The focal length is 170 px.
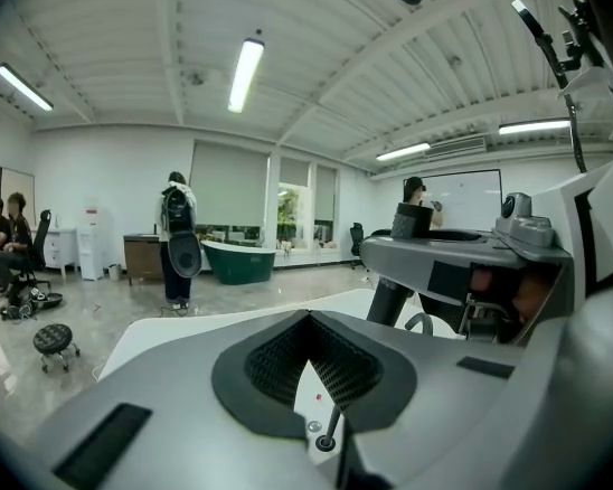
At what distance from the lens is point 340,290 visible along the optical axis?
9.173 feet

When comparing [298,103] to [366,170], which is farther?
[366,170]

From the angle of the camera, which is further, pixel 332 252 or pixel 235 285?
pixel 332 252

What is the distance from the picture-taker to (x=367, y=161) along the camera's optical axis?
165.79 inches

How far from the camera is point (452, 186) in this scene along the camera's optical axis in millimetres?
1516

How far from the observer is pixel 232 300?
2122 millimetres

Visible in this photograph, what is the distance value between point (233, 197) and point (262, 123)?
155.1 cm

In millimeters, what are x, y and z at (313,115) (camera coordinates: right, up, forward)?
(126, 2187, 2392)

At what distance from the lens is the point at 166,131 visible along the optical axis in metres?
2.146

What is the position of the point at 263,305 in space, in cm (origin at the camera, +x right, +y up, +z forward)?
(-55.1, -79.3, 210.7)

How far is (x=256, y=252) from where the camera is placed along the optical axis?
8.839ft

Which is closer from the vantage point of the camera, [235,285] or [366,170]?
[235,285]

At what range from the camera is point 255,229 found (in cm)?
352.2

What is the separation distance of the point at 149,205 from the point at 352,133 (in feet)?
13.454

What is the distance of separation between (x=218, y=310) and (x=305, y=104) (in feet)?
10.205

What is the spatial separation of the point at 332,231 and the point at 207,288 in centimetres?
324.8

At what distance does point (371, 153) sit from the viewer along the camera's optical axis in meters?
3.730

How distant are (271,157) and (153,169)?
7.640 feet

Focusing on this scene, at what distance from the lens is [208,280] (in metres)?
2.655

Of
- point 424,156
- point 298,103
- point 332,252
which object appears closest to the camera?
point 298,103

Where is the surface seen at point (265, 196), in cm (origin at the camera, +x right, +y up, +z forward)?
(-88.1, 104.0, 347.1)

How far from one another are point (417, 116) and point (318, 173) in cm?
252.5

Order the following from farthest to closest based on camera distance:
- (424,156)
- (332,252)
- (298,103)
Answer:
(332,252) → (424,156) → (298,103)
